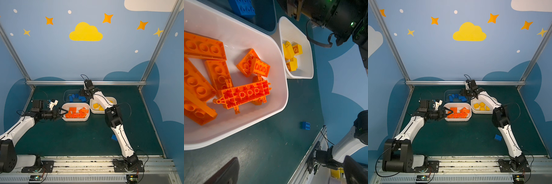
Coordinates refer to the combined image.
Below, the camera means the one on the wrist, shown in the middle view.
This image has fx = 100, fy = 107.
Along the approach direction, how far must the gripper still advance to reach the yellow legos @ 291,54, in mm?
343 millimetres
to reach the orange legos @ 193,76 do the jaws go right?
no
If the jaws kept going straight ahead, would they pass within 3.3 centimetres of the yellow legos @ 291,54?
no
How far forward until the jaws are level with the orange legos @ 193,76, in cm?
10.0 centimetres
